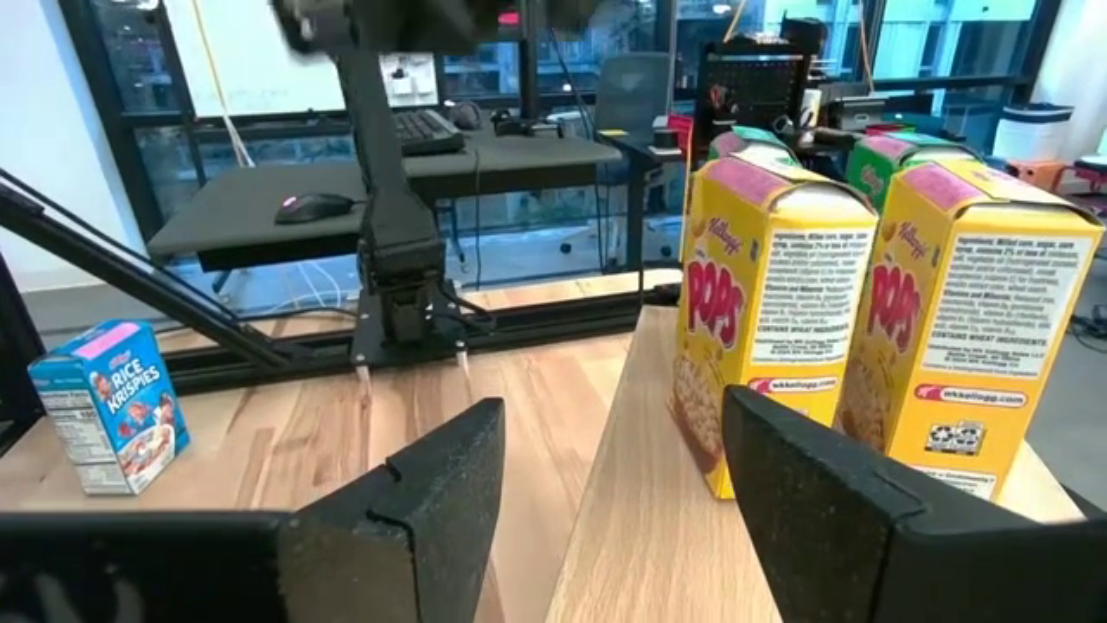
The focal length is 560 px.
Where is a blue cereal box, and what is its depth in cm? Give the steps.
Position in the image: (101, 378)
Edges: (82, 335), (151, 480)
Size in pixels = sqrt((151 - 82)^2 + (480 - 335)^2) = 161 px
Physical size ≈ 12.9 cm
Depth = focal length * physical size / size in pixels = 560 * 12.9 / 161 = 44.9 cm
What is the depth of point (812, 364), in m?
0.205
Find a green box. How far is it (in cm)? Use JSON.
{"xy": [889, 153], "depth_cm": 27.2}
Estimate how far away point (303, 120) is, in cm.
305.7
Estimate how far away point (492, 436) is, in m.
0.087
